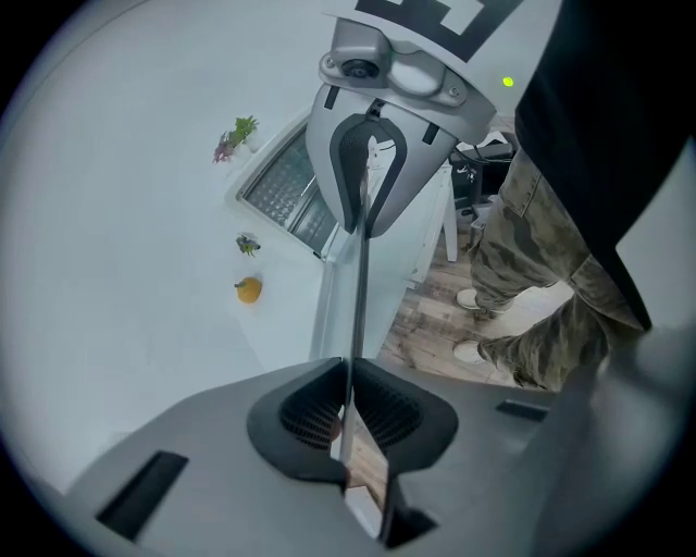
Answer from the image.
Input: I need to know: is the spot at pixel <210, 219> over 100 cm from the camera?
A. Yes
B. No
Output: B
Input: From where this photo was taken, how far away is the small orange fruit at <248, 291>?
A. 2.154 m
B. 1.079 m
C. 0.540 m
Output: C
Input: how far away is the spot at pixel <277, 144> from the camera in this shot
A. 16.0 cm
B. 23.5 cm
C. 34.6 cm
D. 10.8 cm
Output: B
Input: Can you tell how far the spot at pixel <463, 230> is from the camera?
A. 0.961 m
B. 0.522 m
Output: A
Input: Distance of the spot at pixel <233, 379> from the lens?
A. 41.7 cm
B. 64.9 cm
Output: B
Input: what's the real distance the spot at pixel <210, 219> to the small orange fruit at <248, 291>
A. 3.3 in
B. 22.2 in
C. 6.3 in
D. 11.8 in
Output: D
